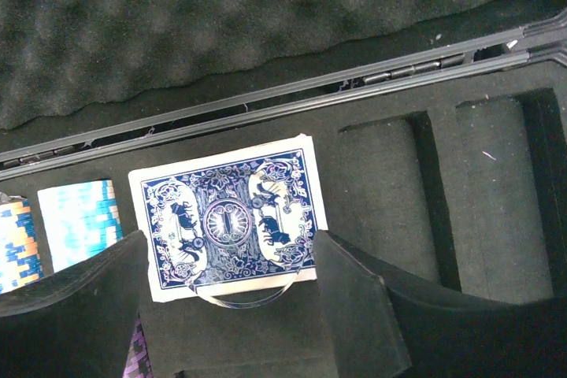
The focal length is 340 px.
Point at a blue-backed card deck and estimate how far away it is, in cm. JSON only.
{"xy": [229, 206], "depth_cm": 16.0}
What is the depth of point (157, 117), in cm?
16.6
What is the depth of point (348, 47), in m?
0.157
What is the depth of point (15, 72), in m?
0.163
